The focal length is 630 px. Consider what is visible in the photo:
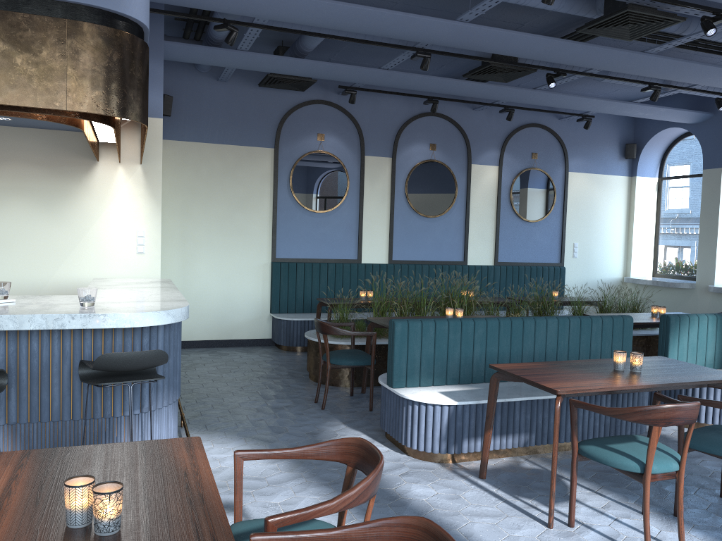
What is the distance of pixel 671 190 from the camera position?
34.0ft

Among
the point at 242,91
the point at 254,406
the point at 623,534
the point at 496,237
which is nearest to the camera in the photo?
the point at 623,534

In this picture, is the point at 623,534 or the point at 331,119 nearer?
the point at 623,534

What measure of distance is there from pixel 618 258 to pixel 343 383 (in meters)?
6.27

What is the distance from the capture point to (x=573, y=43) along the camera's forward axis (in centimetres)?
597

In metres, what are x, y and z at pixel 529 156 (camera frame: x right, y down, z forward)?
(2.65, -1.79, 9.80)

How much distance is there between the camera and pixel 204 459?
2.20 meters

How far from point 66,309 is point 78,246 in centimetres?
304

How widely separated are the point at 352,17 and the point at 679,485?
4246 millimetres

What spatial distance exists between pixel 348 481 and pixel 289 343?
5.82 m

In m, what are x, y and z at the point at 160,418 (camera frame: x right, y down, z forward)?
(-1.23, 0.90, 3.83)

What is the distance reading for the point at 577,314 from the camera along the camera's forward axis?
25.5 ft

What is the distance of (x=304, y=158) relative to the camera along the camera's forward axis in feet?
28.0

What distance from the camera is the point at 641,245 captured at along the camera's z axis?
1055 cm

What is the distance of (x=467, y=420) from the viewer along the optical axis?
430 cm

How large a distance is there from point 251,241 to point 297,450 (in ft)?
20.2

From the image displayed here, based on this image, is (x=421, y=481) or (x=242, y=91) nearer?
(x=421, y=481)

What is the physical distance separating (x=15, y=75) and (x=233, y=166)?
16.0 ft

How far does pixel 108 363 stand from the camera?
305cm

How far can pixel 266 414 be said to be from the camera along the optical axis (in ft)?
17.5

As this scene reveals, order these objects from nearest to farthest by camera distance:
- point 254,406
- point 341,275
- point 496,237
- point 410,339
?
point 410,339 → point 254,406 → point 341,275 → point 496,237

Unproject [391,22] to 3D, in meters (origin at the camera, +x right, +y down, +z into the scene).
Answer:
(0.27, -2.16, 5.43)

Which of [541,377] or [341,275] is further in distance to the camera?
[341,275]
